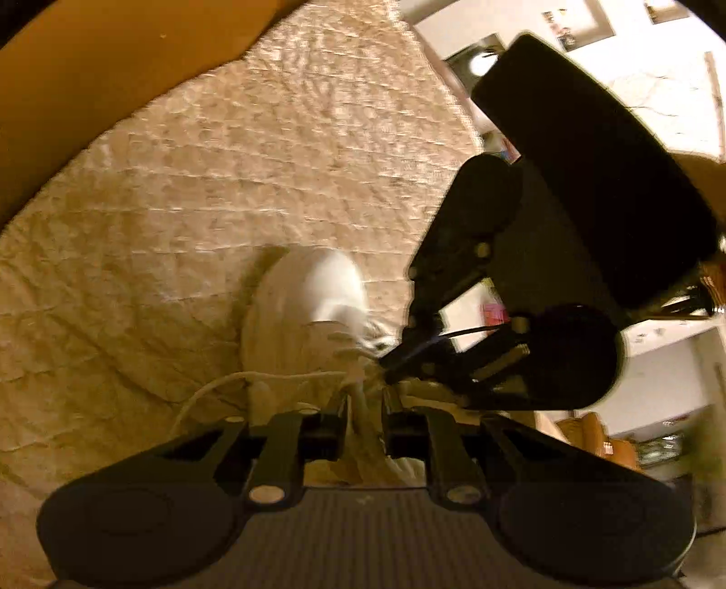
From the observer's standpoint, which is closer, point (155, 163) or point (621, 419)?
point (155, 163)

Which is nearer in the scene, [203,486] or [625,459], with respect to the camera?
[203,486]

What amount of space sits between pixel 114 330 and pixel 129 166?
150 mm

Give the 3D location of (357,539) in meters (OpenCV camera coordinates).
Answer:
(-0.001, 0.038, 0.048)

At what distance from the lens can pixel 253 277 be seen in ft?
0.995

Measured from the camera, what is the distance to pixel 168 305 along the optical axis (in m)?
0.230

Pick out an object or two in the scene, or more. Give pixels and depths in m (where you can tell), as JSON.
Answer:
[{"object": "quilted cover", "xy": [182, 190], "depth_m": 0.263}, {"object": "white sneaker", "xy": [309, 308], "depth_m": 0.260}, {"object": "white lace", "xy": [359, 385]}]

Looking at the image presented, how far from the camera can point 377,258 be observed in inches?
18.58

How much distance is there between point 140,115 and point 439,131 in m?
0.517

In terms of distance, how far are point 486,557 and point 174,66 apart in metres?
0.430

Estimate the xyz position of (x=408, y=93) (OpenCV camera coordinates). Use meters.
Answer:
(0.076, -0.401, 0.509)

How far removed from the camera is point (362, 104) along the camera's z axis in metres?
0.490

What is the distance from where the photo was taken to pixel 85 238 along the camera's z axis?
18.4 centimetres

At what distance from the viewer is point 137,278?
215mm

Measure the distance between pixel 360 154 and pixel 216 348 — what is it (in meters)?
0.435

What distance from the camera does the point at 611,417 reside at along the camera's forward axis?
3042 mm

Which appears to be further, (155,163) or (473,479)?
(155,163)

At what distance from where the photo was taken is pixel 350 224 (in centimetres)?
45.1
